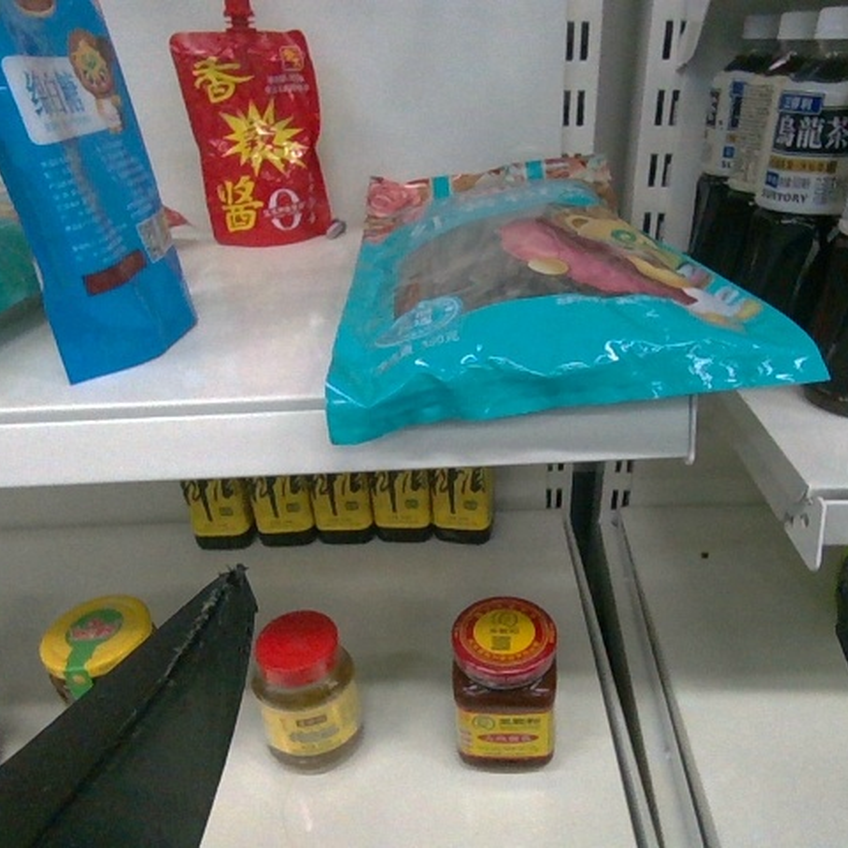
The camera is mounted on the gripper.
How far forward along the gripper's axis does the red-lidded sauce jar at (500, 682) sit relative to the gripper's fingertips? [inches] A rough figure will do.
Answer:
Around 9 in
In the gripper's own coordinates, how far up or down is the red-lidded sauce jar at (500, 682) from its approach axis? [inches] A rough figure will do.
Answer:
Down 11 in
